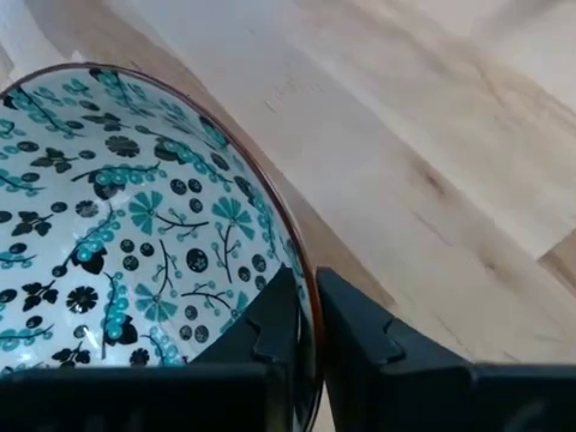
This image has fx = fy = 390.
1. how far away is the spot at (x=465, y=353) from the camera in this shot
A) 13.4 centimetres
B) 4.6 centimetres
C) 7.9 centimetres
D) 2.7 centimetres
A) 13.4 centimetres
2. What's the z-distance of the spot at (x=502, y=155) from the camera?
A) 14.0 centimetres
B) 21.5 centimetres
A) 14.0 centimetres
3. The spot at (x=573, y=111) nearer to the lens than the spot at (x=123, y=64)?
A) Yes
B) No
A) Yes
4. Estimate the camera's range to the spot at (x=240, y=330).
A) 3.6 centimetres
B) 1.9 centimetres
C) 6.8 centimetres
C) 6.8 centimetres
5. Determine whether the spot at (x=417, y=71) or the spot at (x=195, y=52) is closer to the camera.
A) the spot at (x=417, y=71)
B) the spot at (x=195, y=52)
A) the spot at (x=417, y=71)
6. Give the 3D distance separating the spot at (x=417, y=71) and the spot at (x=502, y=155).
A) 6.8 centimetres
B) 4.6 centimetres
B) 4.6 centimetres
